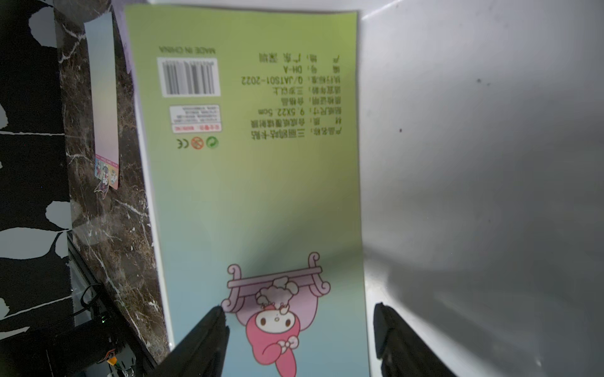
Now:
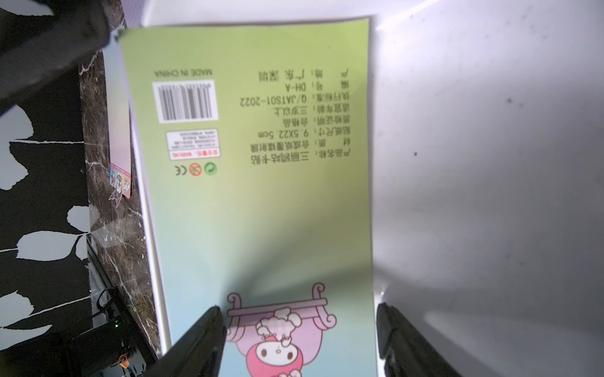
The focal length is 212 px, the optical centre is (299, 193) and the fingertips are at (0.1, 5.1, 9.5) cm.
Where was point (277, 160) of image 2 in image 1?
[276, 136]
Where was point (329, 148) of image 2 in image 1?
[322, 126]
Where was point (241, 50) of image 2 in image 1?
[243, 31]
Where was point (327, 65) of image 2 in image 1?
[320, 51]
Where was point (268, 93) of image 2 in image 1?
[267, 73]
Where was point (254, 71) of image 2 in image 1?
[255, 52]
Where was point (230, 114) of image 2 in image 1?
[232, 91]
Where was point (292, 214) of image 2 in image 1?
[290, 186]
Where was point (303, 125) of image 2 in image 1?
[299, 104]
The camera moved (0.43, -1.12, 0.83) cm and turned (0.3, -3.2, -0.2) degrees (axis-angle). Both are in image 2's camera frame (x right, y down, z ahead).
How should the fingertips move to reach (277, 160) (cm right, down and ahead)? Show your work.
Match in image 1: (276, 136)
Lens distortion: small, but non-square pixels can throw off triangulation
Depth by eye ≈ 8.7 cm
Right of the camera = (x - centre x) * depth / focal length = (277 - 299) * 8.7 / 212 = -0.9 cm
Down from the camera = (y - centre y) * depth / focal length = (160 - 193) * 8.7 / 212 = -1.4 cm
Offset = (right, down, depth) - fingertips = (-0.9, -1.4, 8.7) - (0.1, 5.1, 9.5) = (-1.0, -6.5, -0.8) cm
Is that point where the fingertips would close? no
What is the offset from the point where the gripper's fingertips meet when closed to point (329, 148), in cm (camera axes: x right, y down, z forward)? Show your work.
Match in image 1: (322, 126)
Lens distortion: small, but non-square pixels can throw off triangulation
Depth by eye ≈ 9.0 cm
Right of the camera = (x - centre x) * depth / focal length = (329 - 299) * 9.0 / 212 = 1.3 cm
Down from the camera = (y - centre y) * depth / focal length = (148 - 193) * 9.0 / 212 = -1.9 cm
Offset = (right, down, depth) - fingertips = (1.3, -1.9, 9.0) - (0.1, 5.1, 9.5) = (1.2, -7.0, -0.5) cm
Is that point where the fingertips would close? no
